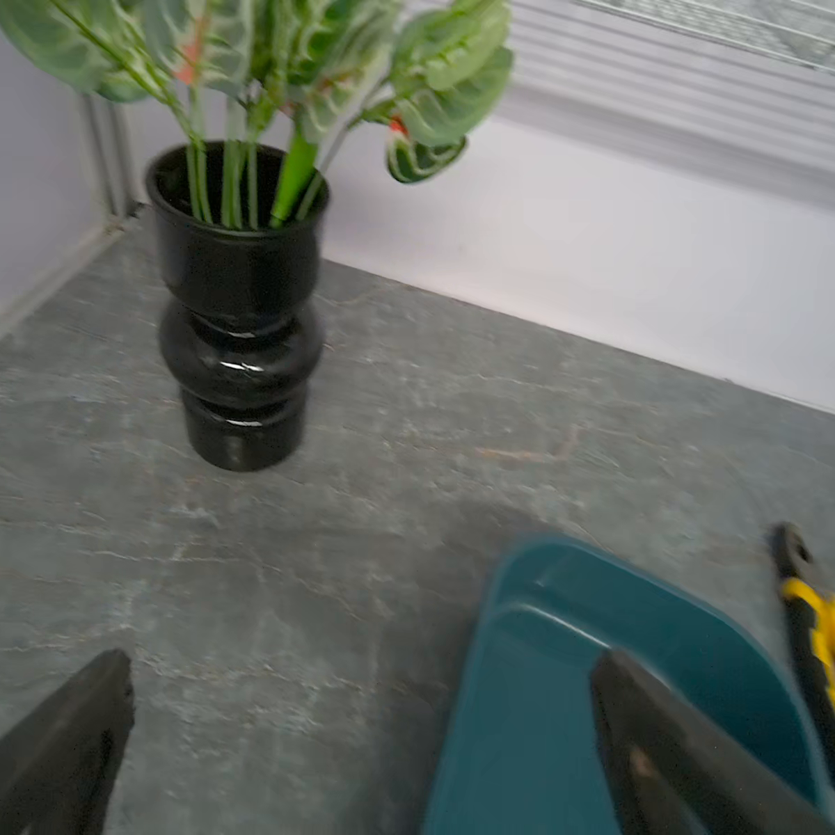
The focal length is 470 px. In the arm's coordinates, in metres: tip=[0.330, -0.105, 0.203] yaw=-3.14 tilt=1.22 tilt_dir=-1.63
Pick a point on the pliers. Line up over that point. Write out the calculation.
Pliers: at (826, 641)
Spot straight below the gripper: (288, 795)
Error right in the picture: about 0.361 m
Error up in the picture: about 0.083 m
Picture right, in the arm's axes = (cos(yaw), sin(yaw)) = (cos(-3.14), sin(-3.14)) = (-1.000, -0.002)
Picture up, in the arm's axes = (-sin(yaw), cos(yaw)) = (0.002, -1.000)
Move = error right * picture right + error up * picture up = 0.361 * (-1.000, -0.002) + 0.083 * (0.002, -1.000) = (-0.361, -0.084) m
New position = tip + move = (0.330, -0.105) + (-0.361, -0.084) = (-0.031, -0.189) m
Distance to move = sqrt((-0.361)^2 + (-0.084)^2) = 0.371 m
Lined up before the move (within 0.02 m)? 0.371 >= 0.02, so no
